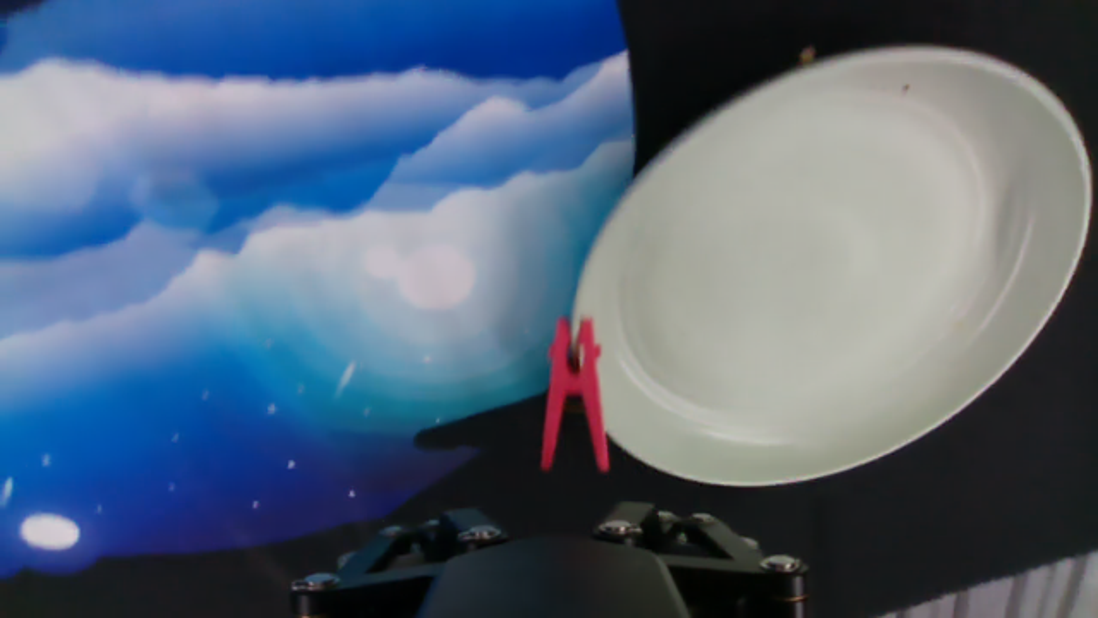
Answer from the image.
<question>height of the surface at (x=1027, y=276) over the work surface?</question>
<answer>Its height is 2.6 centimeters.</answer>
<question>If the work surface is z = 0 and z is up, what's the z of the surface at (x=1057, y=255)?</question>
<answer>It's 3.0 centimeters up.</answer>
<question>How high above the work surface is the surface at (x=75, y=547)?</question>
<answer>It's 0.0 centimeters up.</answer>
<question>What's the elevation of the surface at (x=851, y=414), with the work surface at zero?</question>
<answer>It's 2.1 centimeters up.</answer>
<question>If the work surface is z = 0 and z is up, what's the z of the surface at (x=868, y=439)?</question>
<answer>It's 2.6 centimeters up.</answer>
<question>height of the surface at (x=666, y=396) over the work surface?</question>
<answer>It's 1.8 centimeters up.</answer>
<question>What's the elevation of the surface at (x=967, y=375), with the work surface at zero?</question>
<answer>It's 2.8 centimeters up.</answer>
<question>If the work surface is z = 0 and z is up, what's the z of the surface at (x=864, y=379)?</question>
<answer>Its height is 2.0 centimeters.</answer>
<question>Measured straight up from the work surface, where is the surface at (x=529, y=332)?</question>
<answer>It's 0.0 centimeters up.</answer>
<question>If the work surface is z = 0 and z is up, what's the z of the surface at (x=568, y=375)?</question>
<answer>Its height is 3.7 centimeters.</answer>
